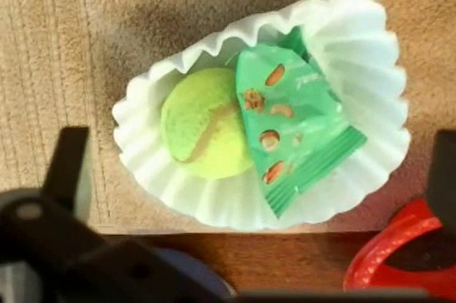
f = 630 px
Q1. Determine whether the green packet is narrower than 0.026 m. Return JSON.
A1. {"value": false}

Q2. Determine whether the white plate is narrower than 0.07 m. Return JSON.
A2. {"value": false}

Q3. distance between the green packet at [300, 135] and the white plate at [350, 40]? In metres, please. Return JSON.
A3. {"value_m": 0.055}

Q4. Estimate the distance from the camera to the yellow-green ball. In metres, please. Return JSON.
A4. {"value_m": 0.340}

